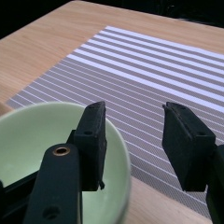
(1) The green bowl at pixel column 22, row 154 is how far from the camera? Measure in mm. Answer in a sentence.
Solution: From the lens, the green bowl at pixel column 22, row 154 is about 213 millimetres away.
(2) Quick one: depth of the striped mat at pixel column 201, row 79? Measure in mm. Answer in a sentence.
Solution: The range from the camera to the striped mat at pixel column 201, row 79 is 339 millimetres.
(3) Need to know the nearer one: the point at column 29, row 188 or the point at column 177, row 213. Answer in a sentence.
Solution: The point at column 29, row 188 and the point at column 177, row 213 differ in depth, and the closer of them is the point at column 29, row 188.
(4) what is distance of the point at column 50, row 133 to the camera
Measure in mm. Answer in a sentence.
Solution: The point at column 50, row 133 lies at roughly 215 millimetres from the camera.
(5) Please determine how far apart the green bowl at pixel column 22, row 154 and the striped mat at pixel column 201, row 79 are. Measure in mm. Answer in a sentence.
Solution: The Euclidean distance from the green bowl at pixel column 22, row 154 to the striped mat at pixel column 201, row 79 measures 292 millimetres.
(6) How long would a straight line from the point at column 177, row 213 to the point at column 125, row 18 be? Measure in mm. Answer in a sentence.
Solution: The point at column 177, row 213 and the point at column 125, row 18 sit about 465 millimetres from each other.
